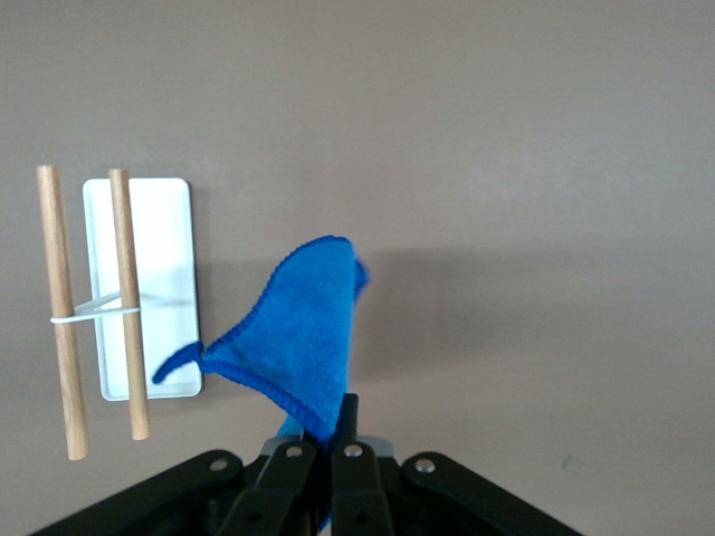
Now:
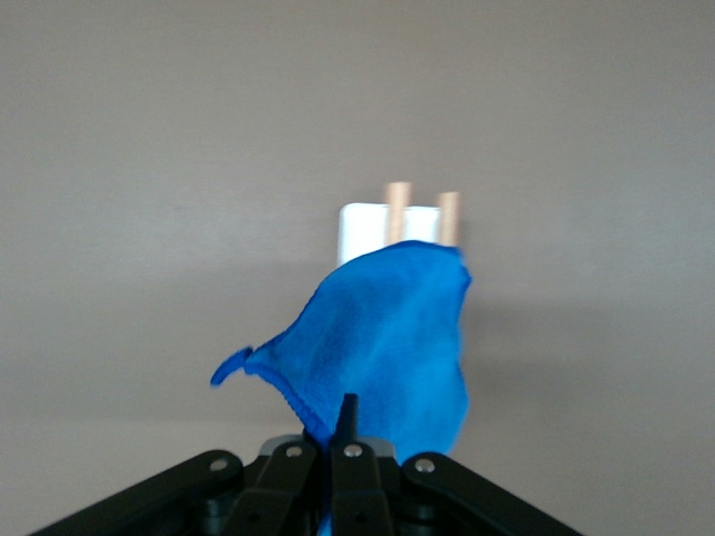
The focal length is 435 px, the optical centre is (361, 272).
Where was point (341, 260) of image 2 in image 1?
[92, 232]
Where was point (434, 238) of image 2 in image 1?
[171, 205]
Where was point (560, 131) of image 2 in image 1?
[283, 97]
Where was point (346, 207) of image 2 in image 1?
[87, 183]
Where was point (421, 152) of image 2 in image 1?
[154, 127]
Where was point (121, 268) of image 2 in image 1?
out of view
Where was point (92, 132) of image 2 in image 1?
out of view
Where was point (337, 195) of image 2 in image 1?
[80, 173]
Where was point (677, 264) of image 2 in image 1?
[401, 211]
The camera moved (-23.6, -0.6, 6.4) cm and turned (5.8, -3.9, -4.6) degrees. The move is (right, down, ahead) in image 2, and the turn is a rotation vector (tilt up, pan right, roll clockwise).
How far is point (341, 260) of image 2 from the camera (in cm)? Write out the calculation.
In image 1: (92, 232)
Lens distortion: small
Without the rotation = (92, 232) rotated by (-5.8, 3.9, 4.6) degrees = (135, 257)
Parallax in x = 135 - 341 = -206 px
Pixels from centre = 135 - 361 = -226 px
Depth = (focal length * move right - pixels from centre * move ahead) / parallax = (435 * (-23.6) - (-226) * 6.4) / (-206) = (-10266 - (-1446.4)) / (-206) = -8819.6 / (-206) = 42.8 cm
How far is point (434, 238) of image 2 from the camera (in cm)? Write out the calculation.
In image 1: (171, 205)
Lens distortion: small
Without the rotation = (171, 205) rotated by (-5.8, 3.9, 4.6) degrees = (211, 237)
Parallax in x = 211 - 434 = -223 px
Pixels from centre = 211 - 361 = -150 px
Depth = (focal length * move right - pixels from centre * move ahead) / parallax = (435 * (-23.6) - (-150) * 6.4) / (-223) = (-10266 - (-960)) / (-223) = -9306 / (-223) = 41.7 cm
